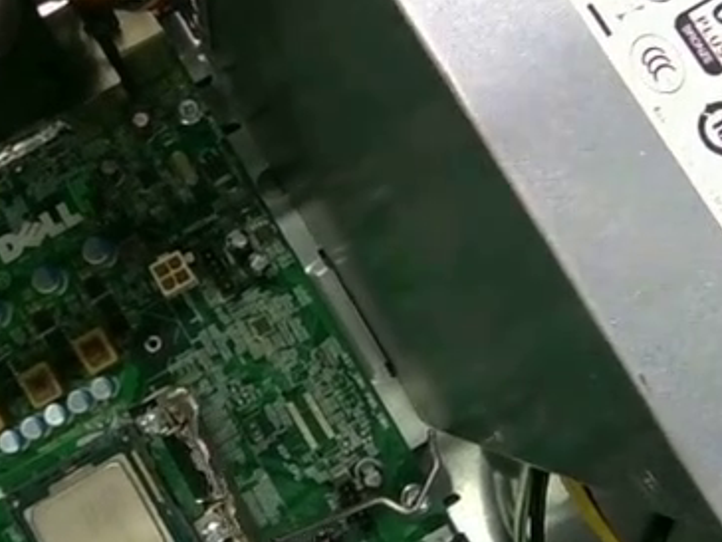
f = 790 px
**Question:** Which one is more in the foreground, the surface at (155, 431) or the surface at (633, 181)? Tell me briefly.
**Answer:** Going with the surface at (633, 181).

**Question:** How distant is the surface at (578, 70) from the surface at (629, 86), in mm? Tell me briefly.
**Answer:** That's roughly 7 mm.

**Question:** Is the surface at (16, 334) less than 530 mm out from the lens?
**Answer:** yes

